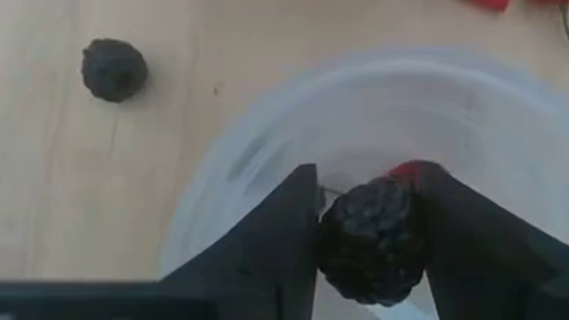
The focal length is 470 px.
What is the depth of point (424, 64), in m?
0.112
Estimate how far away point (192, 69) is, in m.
0.194
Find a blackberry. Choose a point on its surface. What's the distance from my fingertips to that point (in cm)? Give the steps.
Where the fingertips would meet: pixel (362, 203), depth ≈ 10.9 cm
Blackberry: pixel (372, 244), depth ≈ 9.3 cm
Forward = object depth - fingertip depth = 9.3 - 10.9 = -1.6 cm
Right of the fingertips ≈ 0.0 cm
Down from the fingertips ≈ 0.5 cm
Total distance = √(forward² + right² + down²) = √((-1.6)² + 0.0² + 0.5²) = 1.7 cm
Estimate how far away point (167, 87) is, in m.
0.192
